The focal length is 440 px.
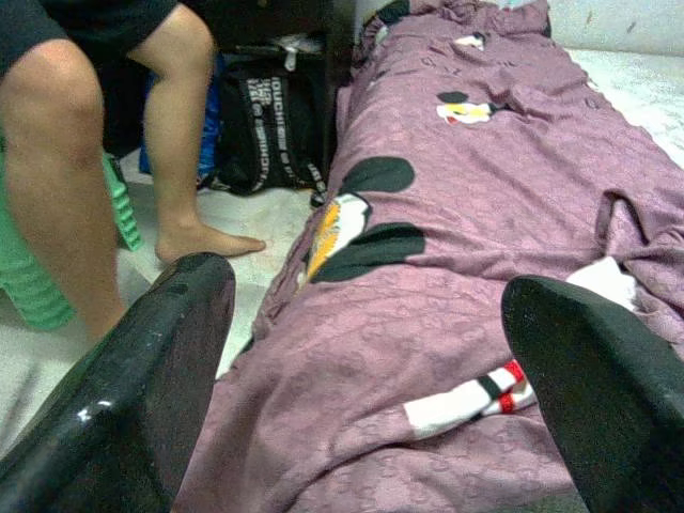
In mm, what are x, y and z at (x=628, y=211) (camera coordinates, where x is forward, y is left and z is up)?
(332, -217, 34)

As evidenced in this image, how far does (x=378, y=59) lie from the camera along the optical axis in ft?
3.616

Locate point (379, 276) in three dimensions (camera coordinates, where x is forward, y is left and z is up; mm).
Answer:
(339, -27, -16)

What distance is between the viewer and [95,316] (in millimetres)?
726

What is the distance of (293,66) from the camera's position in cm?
111.8

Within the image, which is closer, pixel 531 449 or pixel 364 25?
pixel 531 449

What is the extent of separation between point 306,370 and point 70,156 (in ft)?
1.564

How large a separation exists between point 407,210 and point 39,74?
46.2 centimetres

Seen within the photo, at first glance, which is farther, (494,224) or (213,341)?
(494,224)

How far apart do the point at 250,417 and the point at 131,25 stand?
0.751 metres

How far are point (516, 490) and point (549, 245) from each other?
0.248m

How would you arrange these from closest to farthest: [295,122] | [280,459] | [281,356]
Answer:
[280,459] < [281,356] < [295,122]

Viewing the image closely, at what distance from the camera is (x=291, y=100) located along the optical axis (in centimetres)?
117.1

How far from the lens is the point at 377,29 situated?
4.143ft

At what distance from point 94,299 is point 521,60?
978 mm

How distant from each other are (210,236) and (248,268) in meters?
0.114

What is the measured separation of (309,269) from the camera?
46.3 centimetres

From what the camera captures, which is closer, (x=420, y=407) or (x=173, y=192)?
(x=420, y=407)

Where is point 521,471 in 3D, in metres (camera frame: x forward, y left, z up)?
(0.196, -0.079, -0.098)

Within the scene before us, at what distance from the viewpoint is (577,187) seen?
48.7 cm

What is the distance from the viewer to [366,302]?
0.303m

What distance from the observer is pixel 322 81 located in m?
1.153

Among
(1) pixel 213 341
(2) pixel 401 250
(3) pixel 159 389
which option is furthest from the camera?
(2) pixel 401 250
